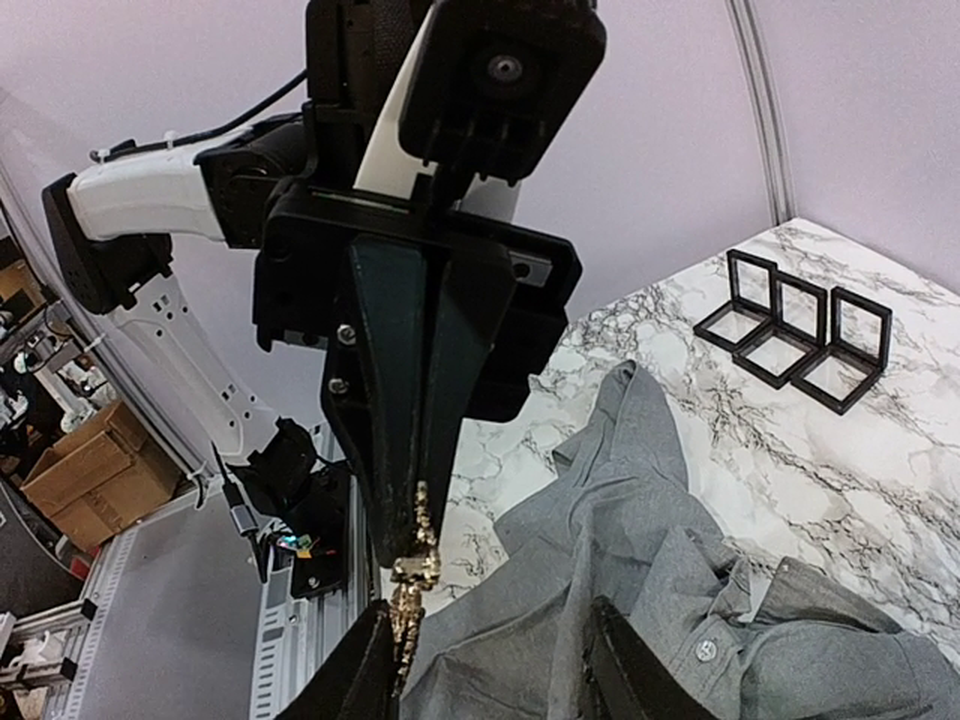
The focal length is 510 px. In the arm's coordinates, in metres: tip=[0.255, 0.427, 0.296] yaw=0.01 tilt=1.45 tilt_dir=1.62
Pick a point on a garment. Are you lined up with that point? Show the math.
Garment: pixel (618, 531)
Spot straight below the gripper: (488, 621)
Error right in the picture ≈ 0.016 m
Error up in the picture ≈ 0.185 m
Picture right, in the arm's axes = (cos(yaw), sin(yaw)) = (cos(0.01), sin(0.01)) = (1.000, 0.010)
Picture up, in the arm's axes = (-sin(yaw), cos(yaw)) = (-0.010, 1.000)
Move = error right × picture right + error up × picture up = 0.016 × (1.000, 0.010) + 0.185 × (-0.010, 1.000) = (0.014, 0.185) m
Target = tip + move = (0.255, 0.427) + (0.014, 0.185) = (0.269, 0.612) m
Length of the move = √(0.014² + 0.185²) = 0.186 m
Lined up (within 0.02 m)? 0.186 ≥ 0.02, so no
